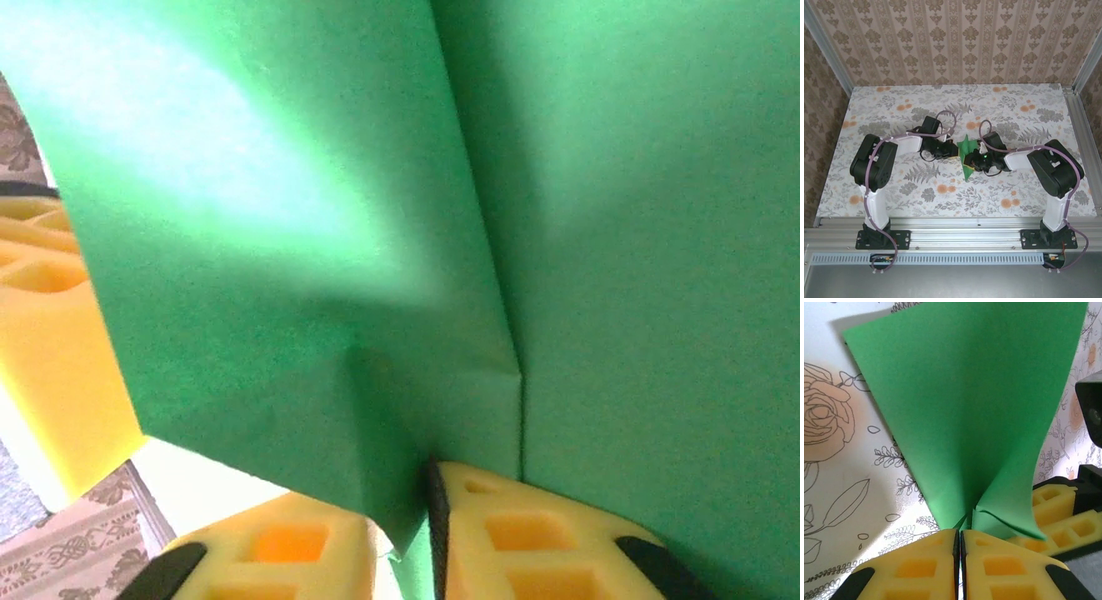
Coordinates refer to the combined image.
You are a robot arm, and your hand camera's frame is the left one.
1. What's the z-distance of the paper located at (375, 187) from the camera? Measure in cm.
Around 5.9 cm.
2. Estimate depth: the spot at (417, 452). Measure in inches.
Around 3.2 in.
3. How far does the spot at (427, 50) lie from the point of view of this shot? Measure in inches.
Around 2.4 in.
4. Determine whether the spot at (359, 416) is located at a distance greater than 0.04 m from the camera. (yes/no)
Yes.
